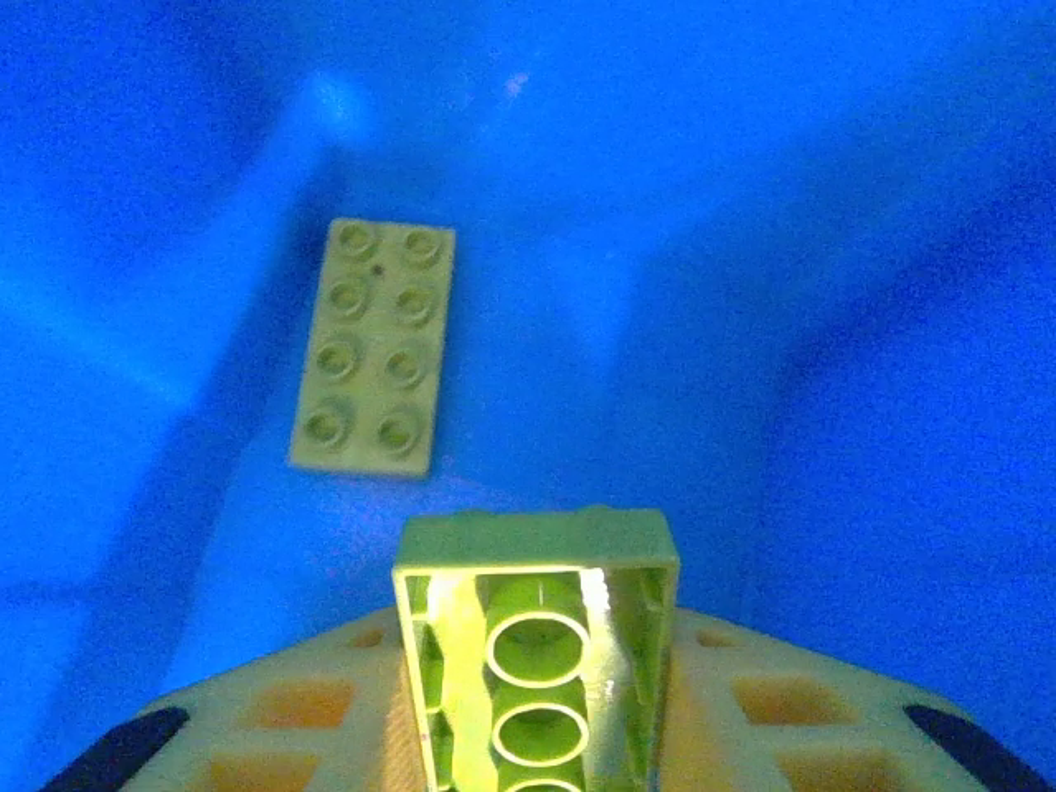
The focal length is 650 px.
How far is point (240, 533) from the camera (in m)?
0.15
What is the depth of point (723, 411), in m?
0.17
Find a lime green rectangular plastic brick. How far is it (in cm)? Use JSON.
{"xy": [538, 634], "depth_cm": 8.3}
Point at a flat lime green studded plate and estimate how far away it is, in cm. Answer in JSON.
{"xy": [373, 347], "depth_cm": 15.8}
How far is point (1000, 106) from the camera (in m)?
0.11
